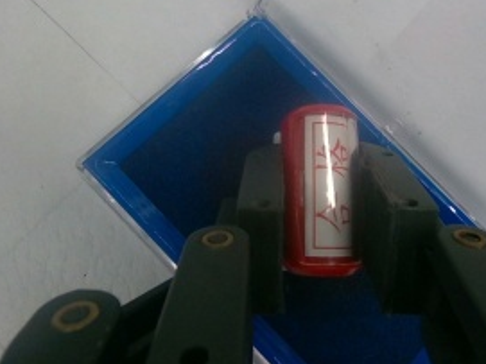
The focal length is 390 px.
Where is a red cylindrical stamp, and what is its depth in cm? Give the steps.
Position in the image: (320, 137)
Edge pixels: (320, 104), (320, 275)
Apparent span = 275 − 104 = 171 px
Real span ≈ 4.2 cm
Depth = focal length × real span ÷ apparent span = 390 × 4.2 ÷ 171 = 9.6 cm
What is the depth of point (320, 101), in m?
0.143
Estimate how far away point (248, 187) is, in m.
0.085
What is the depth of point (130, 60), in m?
0.155
